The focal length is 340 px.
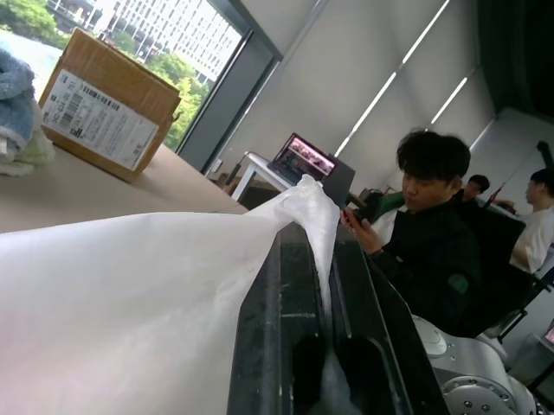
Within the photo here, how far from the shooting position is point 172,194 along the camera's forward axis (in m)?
0.505

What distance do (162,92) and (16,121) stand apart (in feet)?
0.527

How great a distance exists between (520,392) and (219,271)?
0.246 metres

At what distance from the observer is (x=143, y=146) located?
0.430 metres

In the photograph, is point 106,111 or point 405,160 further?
point 405,160

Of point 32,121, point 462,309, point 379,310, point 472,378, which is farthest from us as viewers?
point 462,309

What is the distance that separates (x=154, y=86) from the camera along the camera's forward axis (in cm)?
40.5

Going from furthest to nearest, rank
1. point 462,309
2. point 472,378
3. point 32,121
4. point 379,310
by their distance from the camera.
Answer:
point 462,309
point 32,121
point 472,378
point 379,310

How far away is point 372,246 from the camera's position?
3.053 ft

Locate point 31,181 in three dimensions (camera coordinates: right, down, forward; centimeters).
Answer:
(-23.5, -2.8, 32.2)

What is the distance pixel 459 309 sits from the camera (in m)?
0.877

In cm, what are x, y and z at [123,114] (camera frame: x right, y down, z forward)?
(-18.7, -11.8, 41.2)

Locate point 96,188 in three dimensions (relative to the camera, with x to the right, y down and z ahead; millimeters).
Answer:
(-208, -27, 390)

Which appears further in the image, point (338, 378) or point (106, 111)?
point (106, 111)

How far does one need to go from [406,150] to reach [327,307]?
0.953 m

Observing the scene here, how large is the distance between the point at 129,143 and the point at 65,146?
77 mm

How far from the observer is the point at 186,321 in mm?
84

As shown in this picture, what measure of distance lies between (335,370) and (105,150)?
442 mm

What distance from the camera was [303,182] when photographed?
9.2 cm

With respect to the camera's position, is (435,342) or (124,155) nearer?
(435,342)

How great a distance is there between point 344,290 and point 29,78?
0.362m

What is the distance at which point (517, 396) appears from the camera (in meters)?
0.220

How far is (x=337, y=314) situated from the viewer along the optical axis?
0.061m
